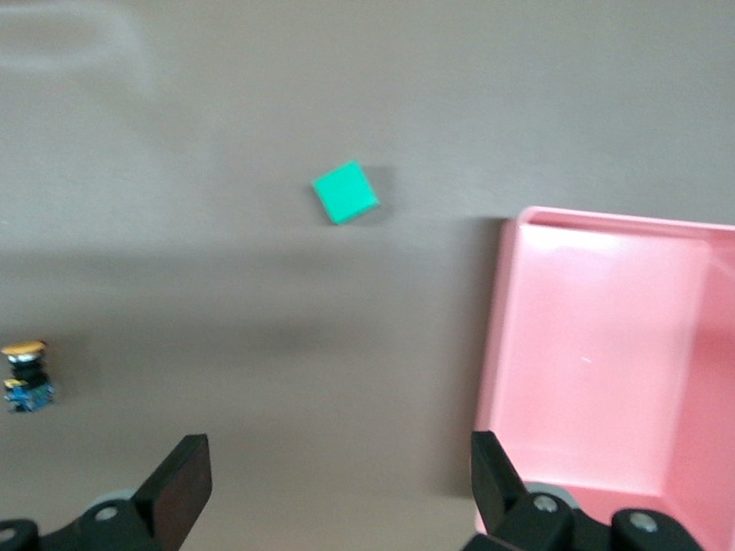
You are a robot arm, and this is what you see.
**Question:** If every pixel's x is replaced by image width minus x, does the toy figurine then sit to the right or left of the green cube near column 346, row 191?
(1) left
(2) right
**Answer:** 2

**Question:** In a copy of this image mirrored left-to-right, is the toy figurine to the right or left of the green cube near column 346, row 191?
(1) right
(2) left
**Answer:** 1

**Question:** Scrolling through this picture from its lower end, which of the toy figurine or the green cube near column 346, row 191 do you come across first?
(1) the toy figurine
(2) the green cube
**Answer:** 1

